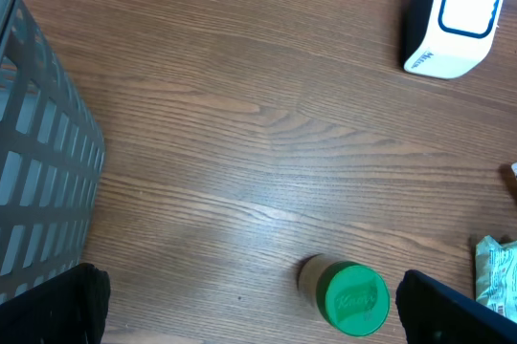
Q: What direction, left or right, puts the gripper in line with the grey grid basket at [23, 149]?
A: left
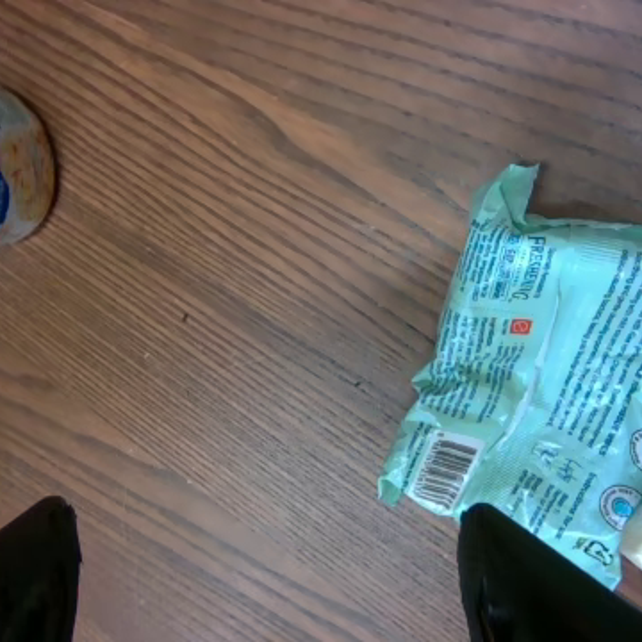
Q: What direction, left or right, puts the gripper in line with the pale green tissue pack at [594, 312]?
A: right
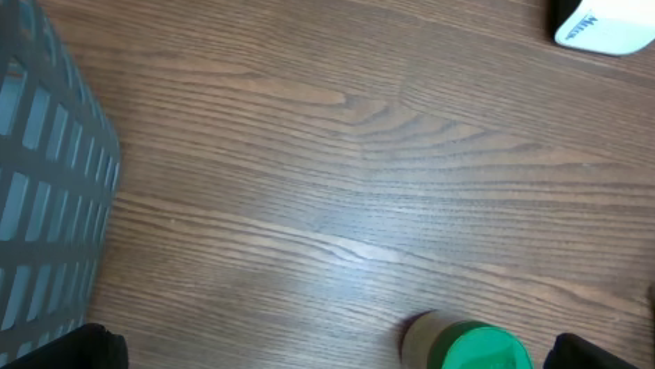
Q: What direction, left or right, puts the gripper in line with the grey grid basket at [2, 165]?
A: left
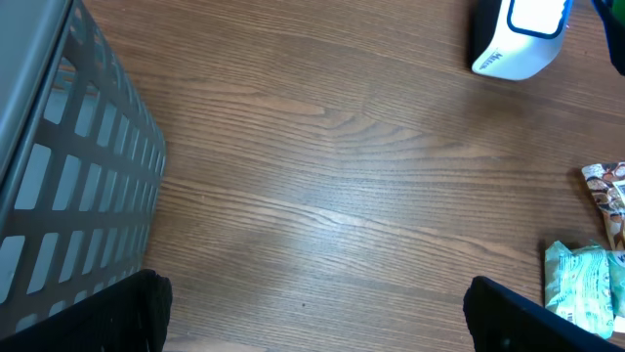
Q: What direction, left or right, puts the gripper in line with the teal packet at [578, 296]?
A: right
